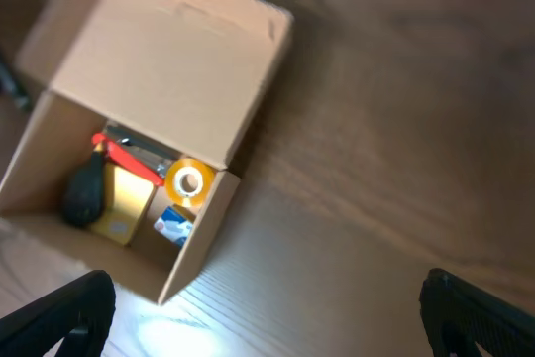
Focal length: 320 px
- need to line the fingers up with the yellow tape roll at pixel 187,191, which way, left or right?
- Left for the yellow tape roll at pixel 187,191.
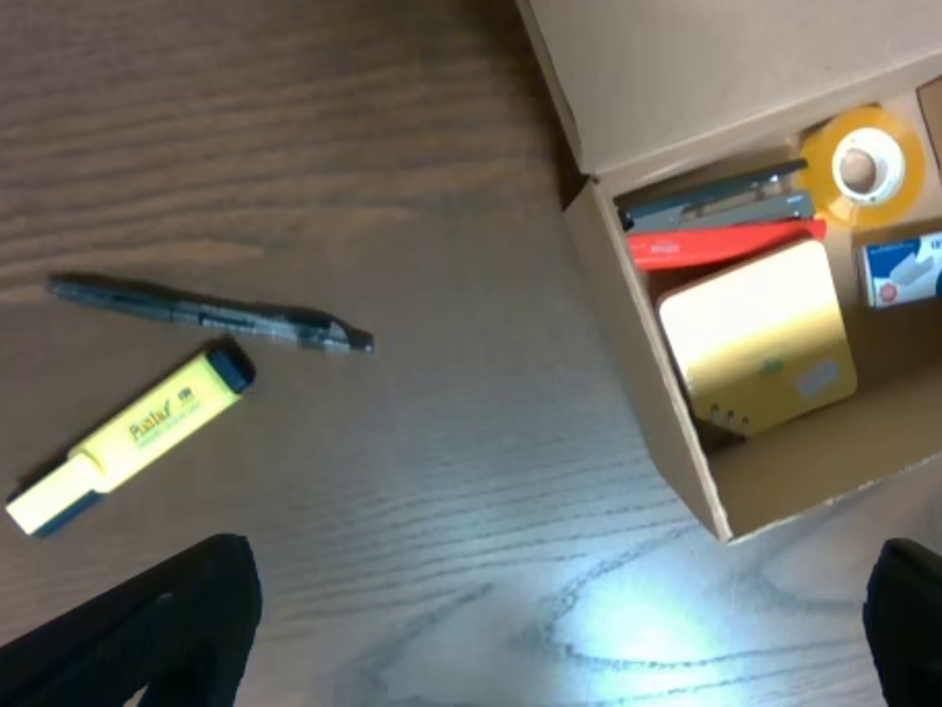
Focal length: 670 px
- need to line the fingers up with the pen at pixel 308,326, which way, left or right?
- Left for the pen at pixel 308,326.
